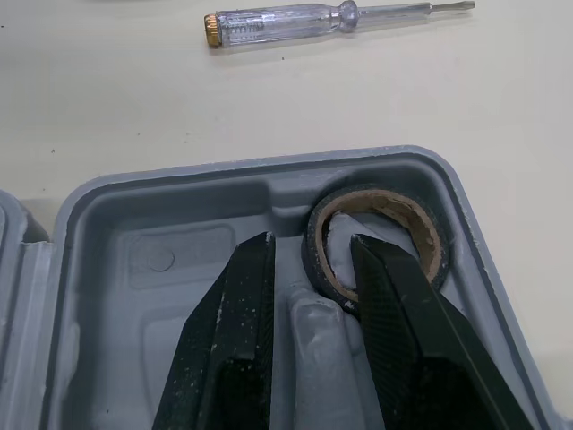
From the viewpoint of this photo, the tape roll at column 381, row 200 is 11.0 cm away.
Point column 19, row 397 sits 7.9 cm from the camera.
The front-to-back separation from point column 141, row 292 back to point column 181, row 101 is 4.1 cm.
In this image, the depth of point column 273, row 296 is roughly 9.5 cm.
